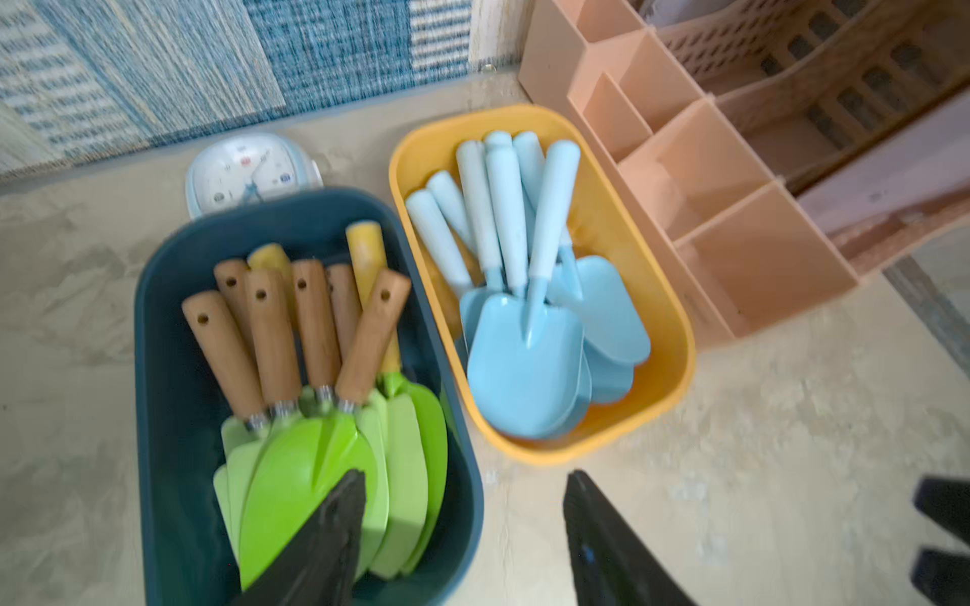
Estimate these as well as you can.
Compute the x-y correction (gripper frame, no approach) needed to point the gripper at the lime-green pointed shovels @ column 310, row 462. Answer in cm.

Left 9.7 centimetres, then down 9.0 centimetres.

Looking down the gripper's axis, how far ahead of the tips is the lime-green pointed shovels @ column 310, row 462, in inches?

Approx. 3.1 inches.

